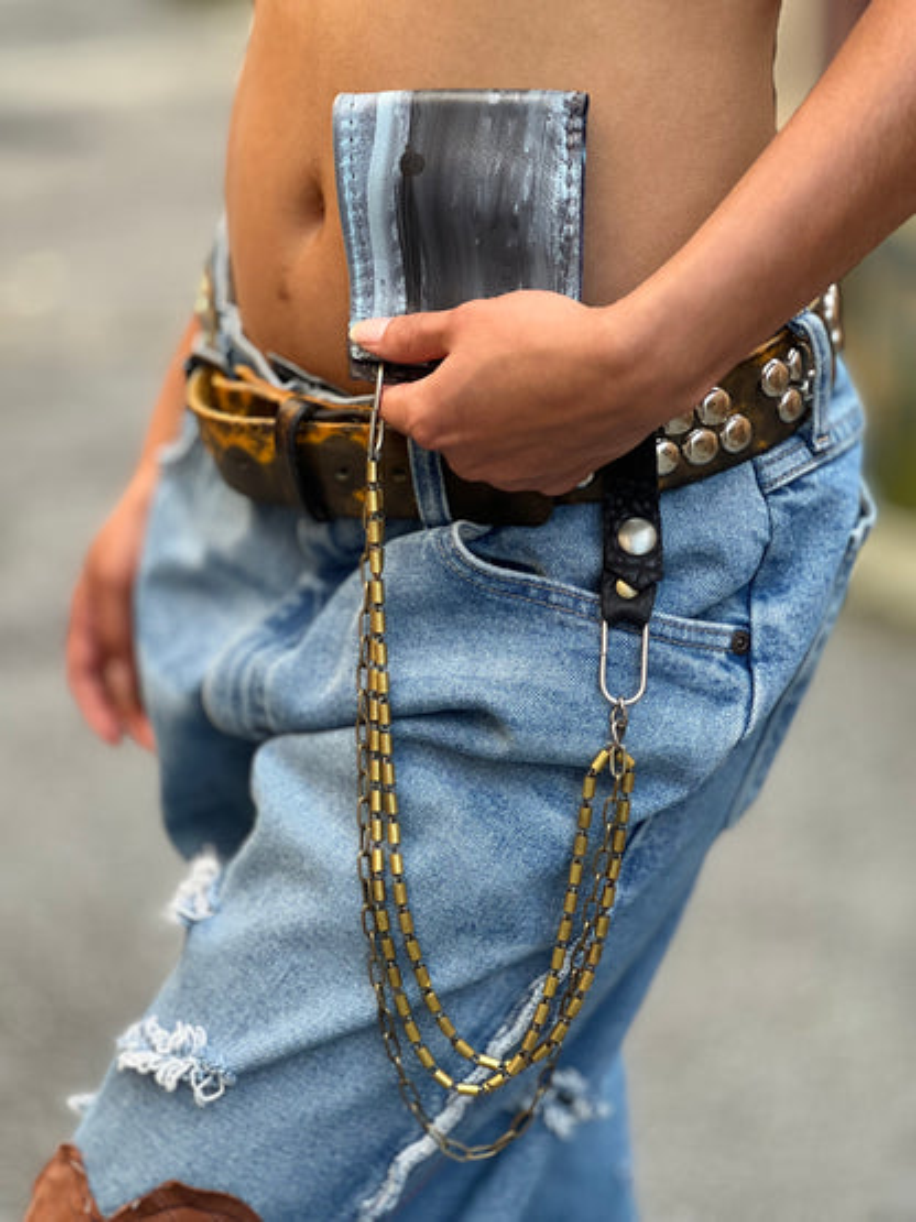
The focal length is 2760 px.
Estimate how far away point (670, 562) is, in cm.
110.5
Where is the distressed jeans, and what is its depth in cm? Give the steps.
Position in the image: (465, 817)
Edge pixels: (115, 1207), (802, 315)
Span in pixels = √((802 − 115)² + (1207 − 315)²) = 1126 px
Actual span ≈ 47.1 cm
Depth = focal length × actual span ÷ span in pixels = 2760 × 47.1 ÷ 1126 = 115.4 cm
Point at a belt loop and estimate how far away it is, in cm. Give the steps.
Position in the image: (818, 375)
Edge pixels: (813, 311), (824, 448)
Span in pixels = √((824 − 813)² + (448 − 311)²) = 137 px
Actual span ≈ 5.6 cm
Depth = focal length × actual span ÷ span in pixels = 2760 × 5.6 ÷ 137 = 112.8 cm
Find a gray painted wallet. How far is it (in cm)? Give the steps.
Position in the image: (456, 199)
Edge pixels: (349, 258), (584, 128)
Span in pixels = √((584 − 349)² + (258 − 128)²) = 269 px
Actual span ≈ 10.5 cm
Depth = focal length × actual span ÷ span in pixels = 2760 × 10.5 ÷ 269 = 107.7 cm
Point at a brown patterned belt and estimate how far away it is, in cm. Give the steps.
Position in the image: (337, 439)
Edge pixels: (214, 456), (809, 408)
Span in pixels = √((809 − 214)² + (456 − 408)²) = 597 px
Actual span ≈ 24.5 cm
Depth = focal length × actual span ÷ span in pixels = 2760 × 24.5 ÷ 597 = 113.3 cm
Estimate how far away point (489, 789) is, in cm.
112.4
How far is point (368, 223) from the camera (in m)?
1.09
